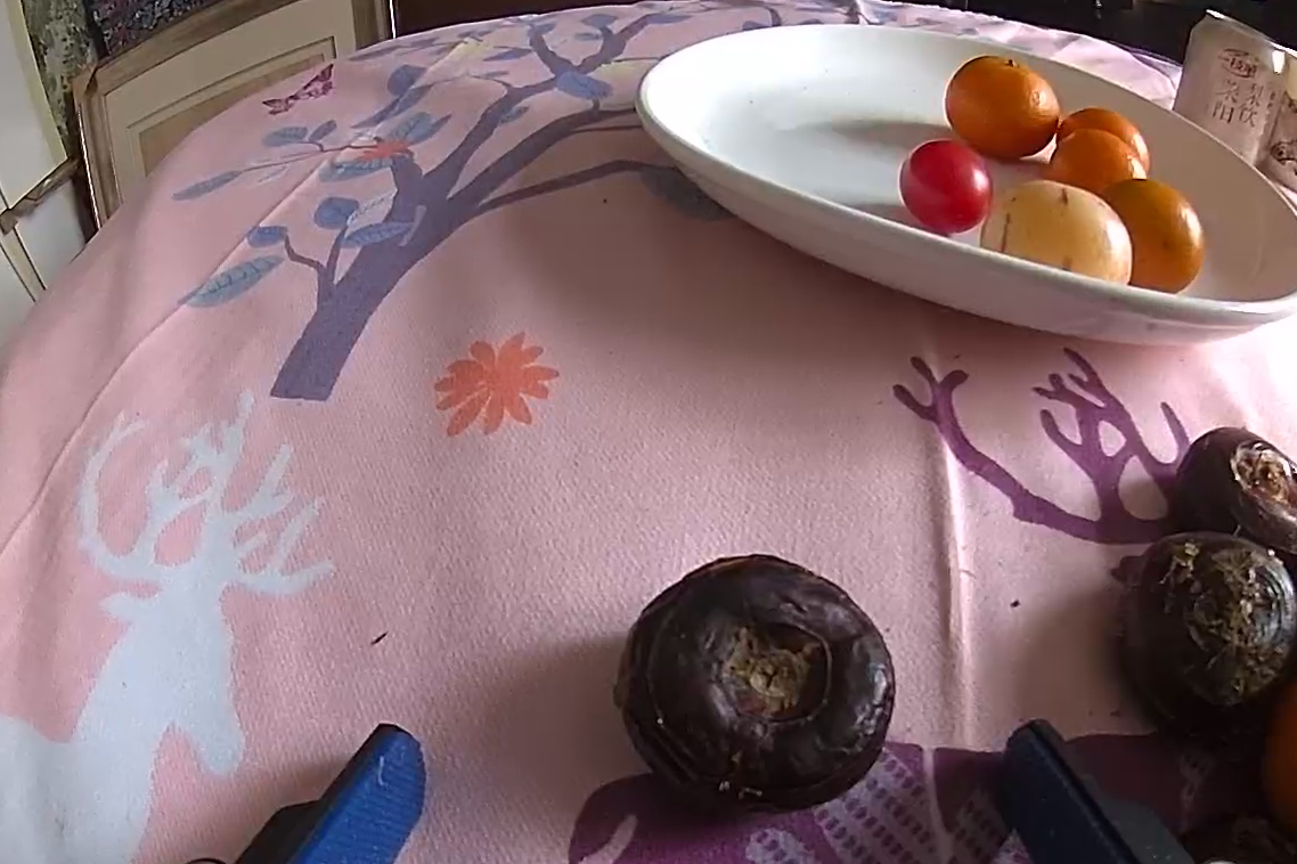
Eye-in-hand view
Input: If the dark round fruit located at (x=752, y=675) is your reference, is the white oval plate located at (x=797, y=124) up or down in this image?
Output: Up
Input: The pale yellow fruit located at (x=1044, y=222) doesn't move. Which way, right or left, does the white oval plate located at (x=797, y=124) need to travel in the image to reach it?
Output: Right
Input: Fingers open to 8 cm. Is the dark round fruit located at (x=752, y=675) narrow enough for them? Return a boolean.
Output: True
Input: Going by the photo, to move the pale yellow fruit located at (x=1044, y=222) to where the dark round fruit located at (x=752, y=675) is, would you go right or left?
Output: Left
